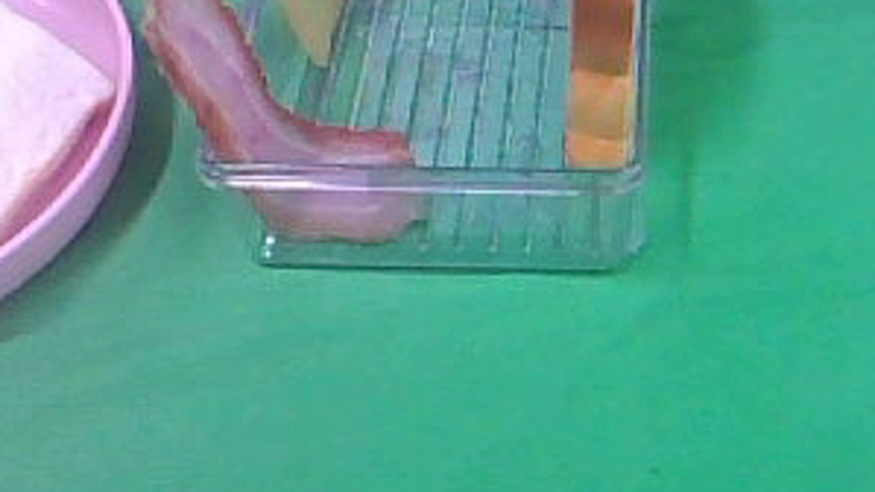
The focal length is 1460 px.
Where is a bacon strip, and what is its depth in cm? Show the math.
Location: (194, 36)
Edges: (148, 15), (397, 233)
Span in pixels = √((397 - 148)² + (233 - 15)²) = 331 px
Actual span ≈ 9.9 cm
Depth = focal length × actual span / span in pixels = 1460 × 9.9 / 331 = 43.7 cm
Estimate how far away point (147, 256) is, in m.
0.47
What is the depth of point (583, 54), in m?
0.46
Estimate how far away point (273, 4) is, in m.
0.53
